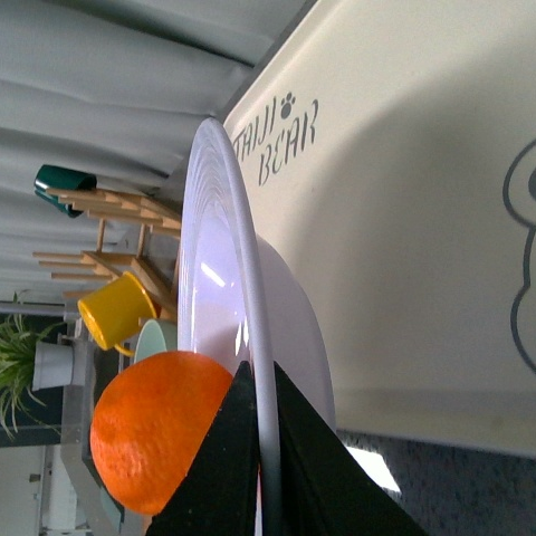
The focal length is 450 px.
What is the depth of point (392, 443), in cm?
21.2
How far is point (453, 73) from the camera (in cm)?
19.4
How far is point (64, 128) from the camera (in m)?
0.487
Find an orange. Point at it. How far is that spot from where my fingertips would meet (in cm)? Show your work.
Where the fingertips would meet: at (245, 373), depth ~ 10.0 cm
Orange: at (154, 413), depth ~ 14.8 cm
Forward = object depth - fingertip depth = 14.8 - 10.0 = 4.8 cm
Right of the fingertips ~ -2.7 cm
Down from the fingertips ~ 2.4 cm
Straight-line distance = sqrt(forward**2 + right**2 + down**2) = sqrt(4.8**2 + (-2.7)**2 + 2.4**2) = 6.0 cm
